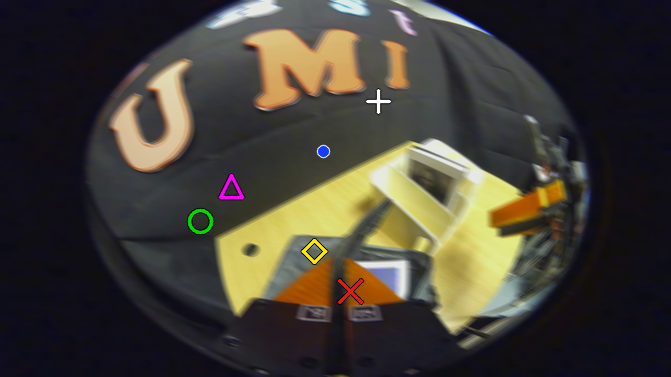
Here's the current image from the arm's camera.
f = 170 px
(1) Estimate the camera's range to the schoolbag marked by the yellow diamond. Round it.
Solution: approximately 45cm
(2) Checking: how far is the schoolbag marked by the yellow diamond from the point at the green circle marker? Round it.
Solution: approximately 44cm
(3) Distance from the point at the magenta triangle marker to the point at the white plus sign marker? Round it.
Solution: approximately 68cm
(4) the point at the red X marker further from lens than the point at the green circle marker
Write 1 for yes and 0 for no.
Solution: 0
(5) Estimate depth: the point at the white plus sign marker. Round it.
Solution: approximately 60cm
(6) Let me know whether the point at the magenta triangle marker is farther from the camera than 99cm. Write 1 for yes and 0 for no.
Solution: 0
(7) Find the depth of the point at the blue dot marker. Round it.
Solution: approximately 61cm
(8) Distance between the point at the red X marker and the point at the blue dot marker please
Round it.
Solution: approximately 58cm
